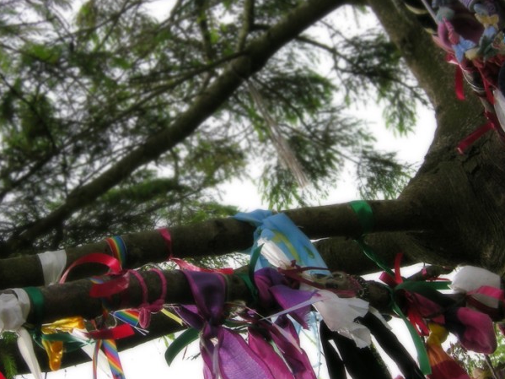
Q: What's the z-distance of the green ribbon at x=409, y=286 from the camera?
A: about 1.52 m
